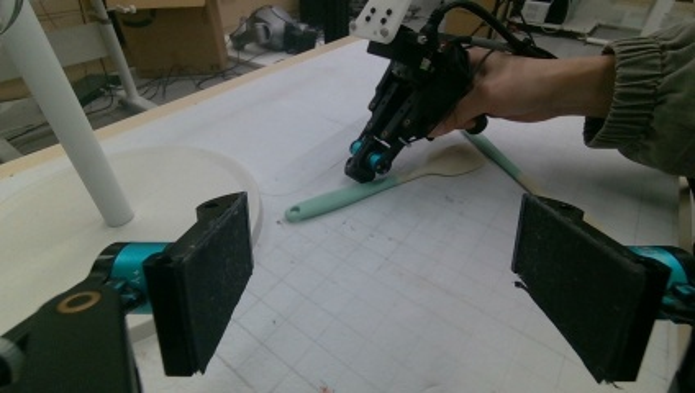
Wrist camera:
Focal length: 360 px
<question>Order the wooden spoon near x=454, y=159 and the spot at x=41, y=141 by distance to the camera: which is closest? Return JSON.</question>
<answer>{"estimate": "wooden spoon near x=454, y=159"}</answer>
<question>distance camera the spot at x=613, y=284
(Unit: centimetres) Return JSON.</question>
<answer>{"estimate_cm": 6.3}</answer>
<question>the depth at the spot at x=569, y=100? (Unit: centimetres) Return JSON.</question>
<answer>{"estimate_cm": 28.9}</answer>
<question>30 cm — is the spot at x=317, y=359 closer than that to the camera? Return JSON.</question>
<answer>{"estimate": true}</answer>
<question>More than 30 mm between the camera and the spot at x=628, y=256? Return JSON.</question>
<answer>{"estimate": true}</answer>
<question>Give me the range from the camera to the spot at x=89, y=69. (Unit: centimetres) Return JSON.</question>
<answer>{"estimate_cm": 200.9}</answer>
